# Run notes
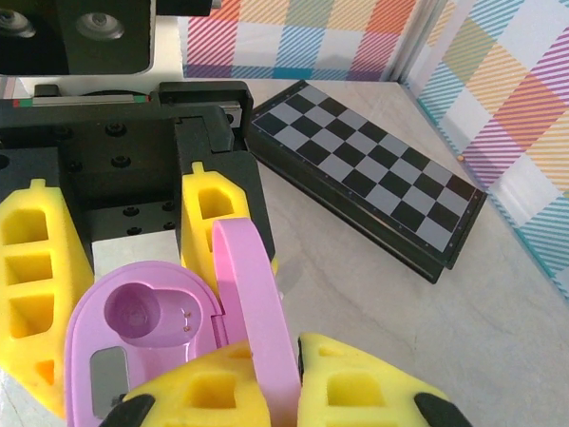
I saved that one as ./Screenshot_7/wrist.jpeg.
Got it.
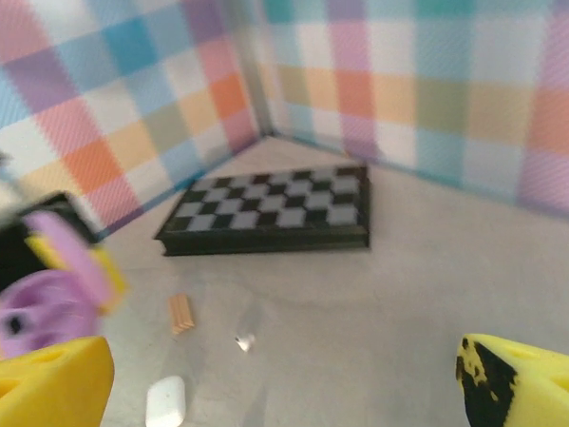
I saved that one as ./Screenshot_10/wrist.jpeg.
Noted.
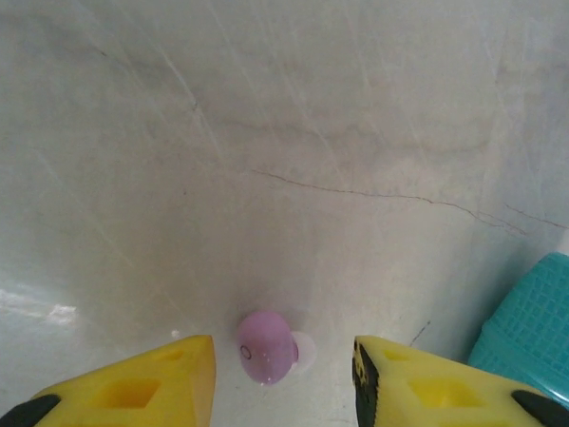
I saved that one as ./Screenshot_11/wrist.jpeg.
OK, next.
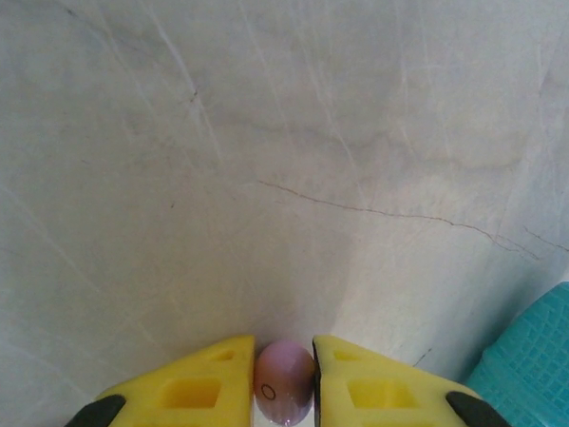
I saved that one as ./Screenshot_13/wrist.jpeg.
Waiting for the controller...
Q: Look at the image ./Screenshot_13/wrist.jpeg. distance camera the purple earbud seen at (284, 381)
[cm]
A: 8.3
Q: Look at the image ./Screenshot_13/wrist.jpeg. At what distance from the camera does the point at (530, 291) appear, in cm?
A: 14.2
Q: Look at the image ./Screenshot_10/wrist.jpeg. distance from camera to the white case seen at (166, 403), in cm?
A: 40.8
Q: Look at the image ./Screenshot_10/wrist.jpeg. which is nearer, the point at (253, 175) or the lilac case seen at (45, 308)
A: lilac case seen at (45, 308)
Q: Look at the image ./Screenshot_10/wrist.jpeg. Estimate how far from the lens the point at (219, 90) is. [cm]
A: 88.0
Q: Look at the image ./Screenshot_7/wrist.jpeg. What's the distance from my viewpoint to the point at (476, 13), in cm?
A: 66.5
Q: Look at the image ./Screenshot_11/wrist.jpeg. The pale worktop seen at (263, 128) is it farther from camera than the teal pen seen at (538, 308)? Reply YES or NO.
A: NO
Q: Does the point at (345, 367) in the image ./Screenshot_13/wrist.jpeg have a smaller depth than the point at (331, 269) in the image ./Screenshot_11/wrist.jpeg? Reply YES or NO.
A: YES
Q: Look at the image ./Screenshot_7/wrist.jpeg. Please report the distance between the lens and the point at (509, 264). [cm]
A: 55.0
